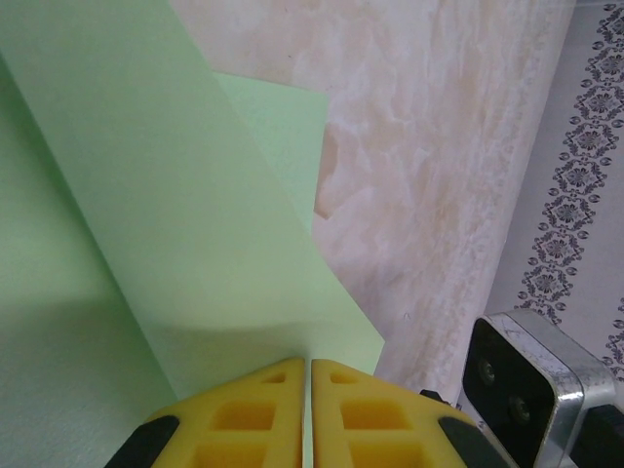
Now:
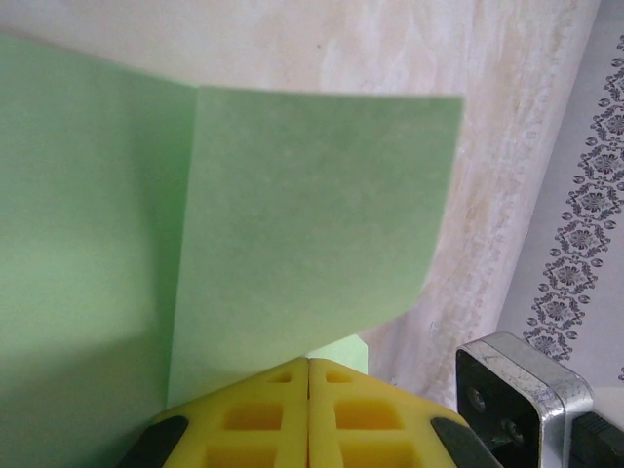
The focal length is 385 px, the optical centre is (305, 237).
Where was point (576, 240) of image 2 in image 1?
[553, 249]
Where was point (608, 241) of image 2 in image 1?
[582, 250]
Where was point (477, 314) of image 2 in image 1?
[454, 315]
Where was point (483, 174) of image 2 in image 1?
[451, 177]
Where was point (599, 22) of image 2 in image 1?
[568, 47]
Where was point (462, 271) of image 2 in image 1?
[435, 268]
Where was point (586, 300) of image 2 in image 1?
[563, 307]
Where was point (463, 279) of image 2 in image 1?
[436, 276]
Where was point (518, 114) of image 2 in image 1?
[485, 126]
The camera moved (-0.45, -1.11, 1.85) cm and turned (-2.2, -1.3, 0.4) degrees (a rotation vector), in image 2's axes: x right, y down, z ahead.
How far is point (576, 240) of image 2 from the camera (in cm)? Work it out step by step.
Same point in image 1: (553, 249)
Lens distortion: small
With the camera's turn undone = (553, 249) rotated by (2.2, 1.3, -0.4) degrees = (565, 232)
Shift in x = 565 - 576 = -11 px
Pixels from centre = 565 - 305 = 260 px
Depth = (focal length · move right - pixels from centre · move ahead) / shift = (385 · (-0.45) - 260 · 1.85) / (-11) = (-173.25 - 481) / (-11) = -654.25 / (-11) = 59.5 cm
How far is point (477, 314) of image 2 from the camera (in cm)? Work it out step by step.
Same point in image 1: (454, 315)
Lens distortion: small
With the camera's turn undone = (454, 315) rotated by (2.2, 1.3, -0.4) degrees = (464, 299)
Shift in y = 299 - 314 = -15 px
Pixels from centre = 299 - 237 = 62 px
Depth = (focal length · move down - pixels from centre · move ahead) / shift = (385 · (-1.11) - 62 · 1.85) / (-15) = (-427.35 - 114.7) / (-15) = -542.05 / (-15) = 36.1 cm
